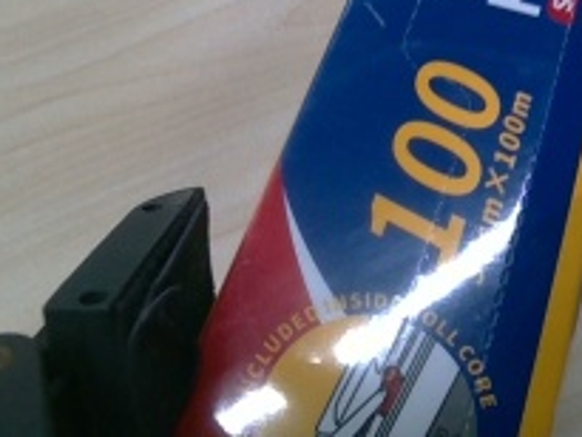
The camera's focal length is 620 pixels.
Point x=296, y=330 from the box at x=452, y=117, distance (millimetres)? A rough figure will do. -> 42
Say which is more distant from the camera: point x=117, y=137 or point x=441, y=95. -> point x=117, y=137
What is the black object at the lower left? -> It looks like a finger of the gripper.
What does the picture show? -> A blue, red and yellow box lies on a light wood-grain surface, with a black gripper finger beside it.
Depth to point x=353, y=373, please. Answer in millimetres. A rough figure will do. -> 86
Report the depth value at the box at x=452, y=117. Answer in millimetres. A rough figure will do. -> 98
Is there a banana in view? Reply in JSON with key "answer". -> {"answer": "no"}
